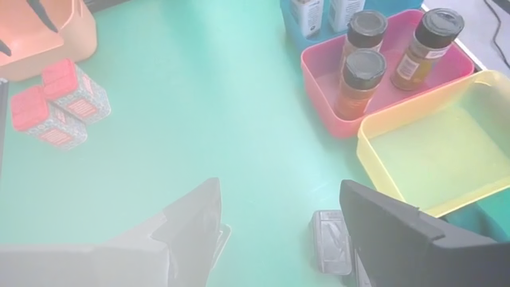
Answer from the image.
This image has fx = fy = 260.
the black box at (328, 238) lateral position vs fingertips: Right: 55 millimeters.
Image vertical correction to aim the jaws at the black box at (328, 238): Down.
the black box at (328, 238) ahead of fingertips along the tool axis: 100 millimeters.
